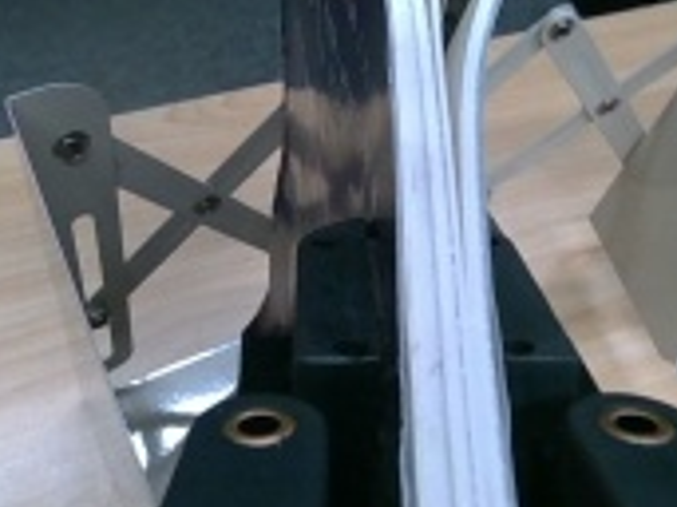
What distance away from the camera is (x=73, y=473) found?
1.046 feet

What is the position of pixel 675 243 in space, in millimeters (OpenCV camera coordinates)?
(133, -4, 343)

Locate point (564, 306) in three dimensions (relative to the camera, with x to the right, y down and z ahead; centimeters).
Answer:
(10.2, 2.4, 39.2)

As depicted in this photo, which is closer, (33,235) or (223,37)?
(33,235)

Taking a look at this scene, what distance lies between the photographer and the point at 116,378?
34.1 centimetres

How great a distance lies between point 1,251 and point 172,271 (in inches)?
2.86

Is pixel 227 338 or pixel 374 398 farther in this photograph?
pixel 227 338

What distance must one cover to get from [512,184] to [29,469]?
25.5 cm

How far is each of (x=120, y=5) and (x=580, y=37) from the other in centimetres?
116.3

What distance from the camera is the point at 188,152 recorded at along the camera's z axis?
1.327 feet

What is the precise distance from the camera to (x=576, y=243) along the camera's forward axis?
41.1 centimetres

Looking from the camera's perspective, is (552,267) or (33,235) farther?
(552,267)

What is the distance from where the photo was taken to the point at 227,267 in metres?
0.374

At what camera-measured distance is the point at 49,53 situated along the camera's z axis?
1247 millimetres

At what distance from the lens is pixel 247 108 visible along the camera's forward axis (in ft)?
1.398

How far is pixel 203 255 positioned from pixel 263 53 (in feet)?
3.262

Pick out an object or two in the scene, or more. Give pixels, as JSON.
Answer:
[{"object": "white page block", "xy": [445, 259]}]

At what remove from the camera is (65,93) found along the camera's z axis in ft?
0.646
